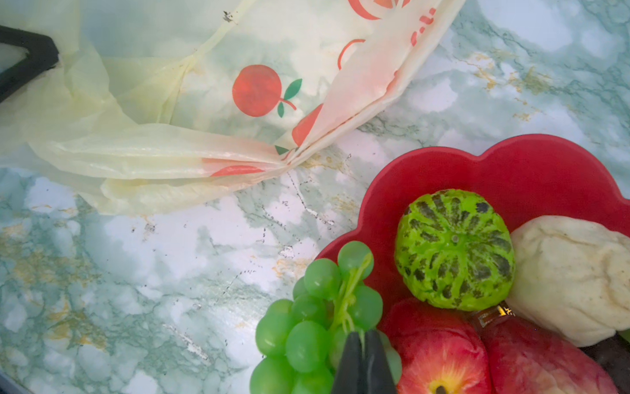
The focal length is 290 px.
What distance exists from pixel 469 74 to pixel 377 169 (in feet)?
0.342

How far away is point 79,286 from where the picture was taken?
28.2 cm

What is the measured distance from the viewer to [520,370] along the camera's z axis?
13.3 cm

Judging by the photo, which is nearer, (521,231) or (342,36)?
(521,231)

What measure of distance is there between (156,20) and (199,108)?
9.3 centimetres

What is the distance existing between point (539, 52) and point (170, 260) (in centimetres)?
34.4

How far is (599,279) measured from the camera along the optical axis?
4.92 inches

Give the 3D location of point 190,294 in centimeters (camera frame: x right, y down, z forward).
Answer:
(-9.9, 7.4, 25.9)

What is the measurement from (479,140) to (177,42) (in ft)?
0.910

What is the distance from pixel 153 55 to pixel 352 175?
21.0 centimetres

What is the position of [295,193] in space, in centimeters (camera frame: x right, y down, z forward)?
(-1.4, -0.3, 24.4)

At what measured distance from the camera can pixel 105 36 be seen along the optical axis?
11.61 inches

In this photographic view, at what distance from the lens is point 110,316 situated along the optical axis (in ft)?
0.897

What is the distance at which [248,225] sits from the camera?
25.1cm

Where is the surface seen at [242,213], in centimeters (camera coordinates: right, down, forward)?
(-5.8, 1.2, 25.3)

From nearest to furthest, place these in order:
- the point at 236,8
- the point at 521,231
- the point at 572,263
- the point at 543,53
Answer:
1. the point at 572,263
2. the point at 521,231
3. the point at 543,53
4. the point at 236,8

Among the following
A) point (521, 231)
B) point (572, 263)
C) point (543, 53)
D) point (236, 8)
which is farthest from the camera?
point (236, 8)

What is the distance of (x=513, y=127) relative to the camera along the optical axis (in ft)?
0.677

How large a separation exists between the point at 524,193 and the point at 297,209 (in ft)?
0.547

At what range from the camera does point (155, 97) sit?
27.9 cm

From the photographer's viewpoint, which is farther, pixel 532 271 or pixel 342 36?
pixel 342 36

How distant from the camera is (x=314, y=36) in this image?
248 mm

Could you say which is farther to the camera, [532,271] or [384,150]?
[384,150]
